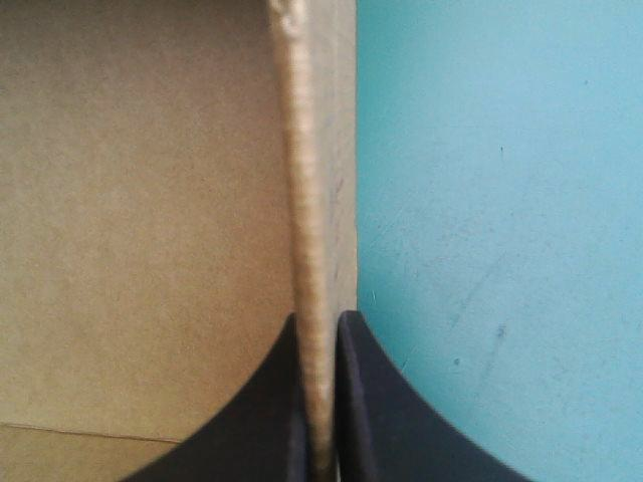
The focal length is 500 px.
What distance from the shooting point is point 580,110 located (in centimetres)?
40.1

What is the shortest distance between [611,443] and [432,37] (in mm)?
343

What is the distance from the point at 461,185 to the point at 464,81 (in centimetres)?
9.5

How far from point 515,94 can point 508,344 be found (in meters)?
0.20

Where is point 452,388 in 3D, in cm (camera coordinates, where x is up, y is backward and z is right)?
(-12.2, -35.7, 9.5)

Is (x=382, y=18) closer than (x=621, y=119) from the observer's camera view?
No

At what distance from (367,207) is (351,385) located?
1.077ft

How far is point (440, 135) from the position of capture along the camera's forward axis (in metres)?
0.42

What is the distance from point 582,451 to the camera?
1.082ft

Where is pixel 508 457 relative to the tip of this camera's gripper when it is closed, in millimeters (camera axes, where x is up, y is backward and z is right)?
(-129, -215, 126)

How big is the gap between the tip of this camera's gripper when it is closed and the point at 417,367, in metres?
0.27

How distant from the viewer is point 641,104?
39.2 centimetres

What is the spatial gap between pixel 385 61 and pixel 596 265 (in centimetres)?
24.1

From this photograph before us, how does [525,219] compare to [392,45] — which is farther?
[392,45]

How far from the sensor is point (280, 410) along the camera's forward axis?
77mm

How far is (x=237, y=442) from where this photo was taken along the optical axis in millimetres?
68

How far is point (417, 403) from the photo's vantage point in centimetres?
8.1

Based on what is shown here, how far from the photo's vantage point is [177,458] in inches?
2.47

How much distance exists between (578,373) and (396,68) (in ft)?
0.92

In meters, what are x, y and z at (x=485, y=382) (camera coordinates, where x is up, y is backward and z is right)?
(-0.117, -0.354, 0.117)

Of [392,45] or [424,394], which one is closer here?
[424,394]

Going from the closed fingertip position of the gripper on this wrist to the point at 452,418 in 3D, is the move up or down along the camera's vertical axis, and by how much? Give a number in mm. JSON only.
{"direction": "down", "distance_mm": 109}

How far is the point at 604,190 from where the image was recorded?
0.38 metres

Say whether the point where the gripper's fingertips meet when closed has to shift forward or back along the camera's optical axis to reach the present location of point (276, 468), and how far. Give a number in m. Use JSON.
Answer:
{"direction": "back", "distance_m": 0.061}

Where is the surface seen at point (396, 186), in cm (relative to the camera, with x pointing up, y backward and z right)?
(2.6, -41.1, 6.3)
